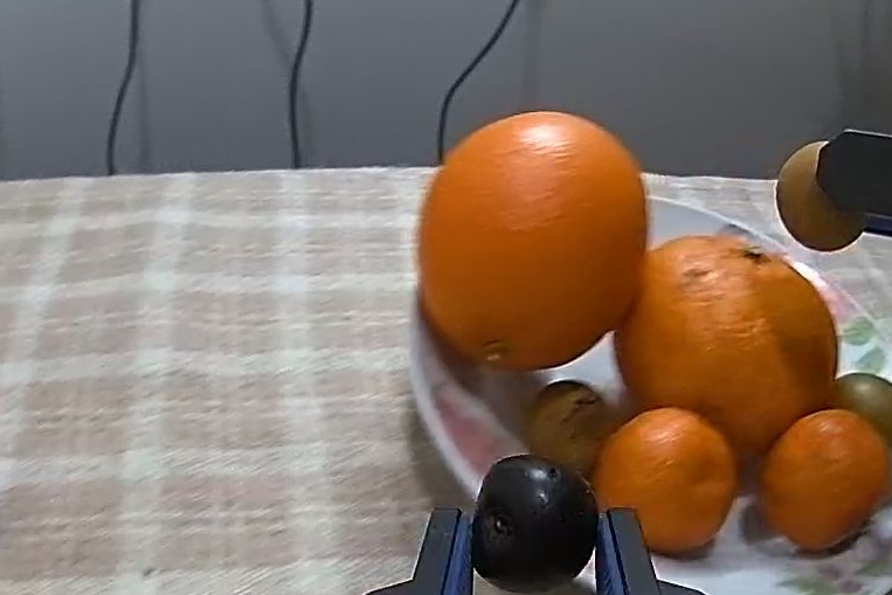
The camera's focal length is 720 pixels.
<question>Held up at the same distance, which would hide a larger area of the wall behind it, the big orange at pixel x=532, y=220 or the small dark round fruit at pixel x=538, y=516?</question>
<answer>The big orange</answer>
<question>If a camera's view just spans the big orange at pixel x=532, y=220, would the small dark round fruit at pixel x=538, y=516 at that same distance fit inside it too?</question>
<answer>Yes</answer>
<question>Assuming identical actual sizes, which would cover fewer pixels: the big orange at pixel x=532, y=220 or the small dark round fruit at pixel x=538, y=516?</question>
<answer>The big orange</answer>
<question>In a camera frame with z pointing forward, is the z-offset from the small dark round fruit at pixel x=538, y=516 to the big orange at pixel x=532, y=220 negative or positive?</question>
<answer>Positive</answer>
